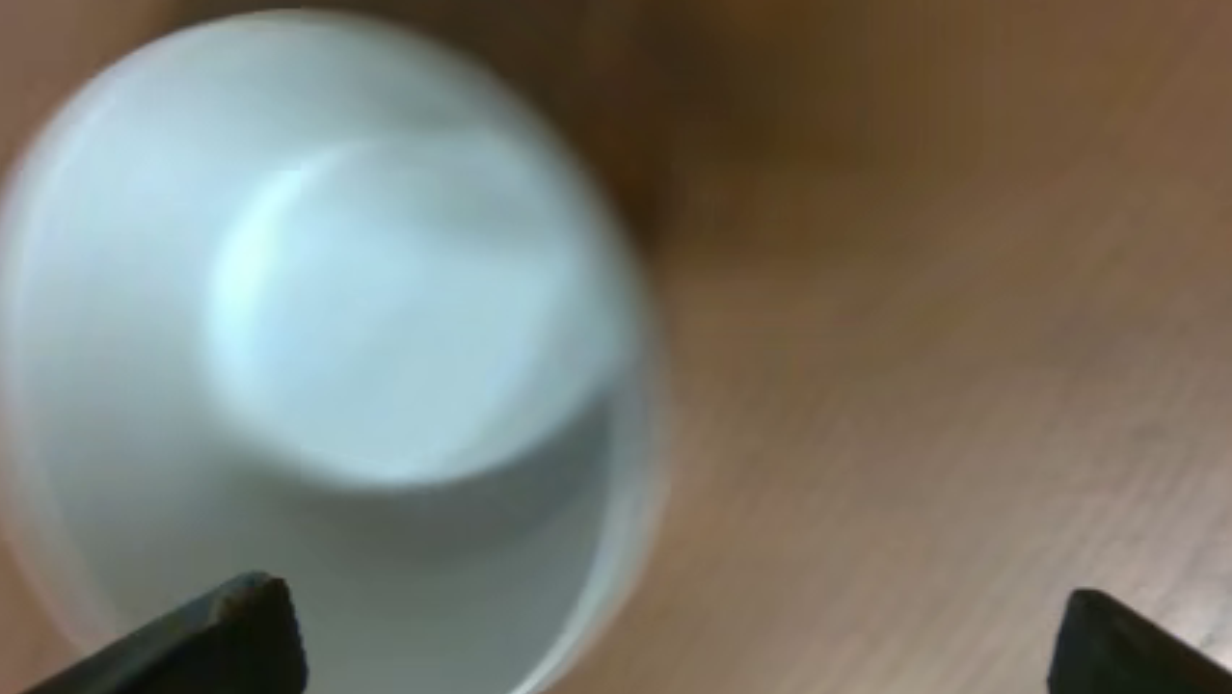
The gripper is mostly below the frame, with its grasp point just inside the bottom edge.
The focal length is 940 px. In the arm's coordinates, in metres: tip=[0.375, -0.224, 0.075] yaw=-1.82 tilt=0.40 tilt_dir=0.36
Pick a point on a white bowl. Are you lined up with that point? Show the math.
White bowl: at (313, 345)
Spot straight below the gripper: (771, 456)
Gap right in the picture ≈ -0.094 m
Gap up in the picture ≈ 0.017 m
Picture right, in the arm's axes = (cos(yaw), sin(yaw)) = (cos(-1.82), sin(-1.82)) = (-0.247, -0.969)
Picture up, in the arm's axes = (-sin(yaw), cos(yaw)) = (0.969, -0.247)
Move = gap right · picture right + gap up · picture up = -0.094 · (-0.247, -0.969) + 0.017 · (0.969, -0.247) = (0.040, 0.087) m
Target = tip + move = (0.375, -0.224) + (0.040, 0.087) = (0.415, -0.137) m
Distance to move = √(0.040² + 0.087²) = 0.096 m
Lined up (within 0.02 m)? 0.096 ≥ 0.02, so no
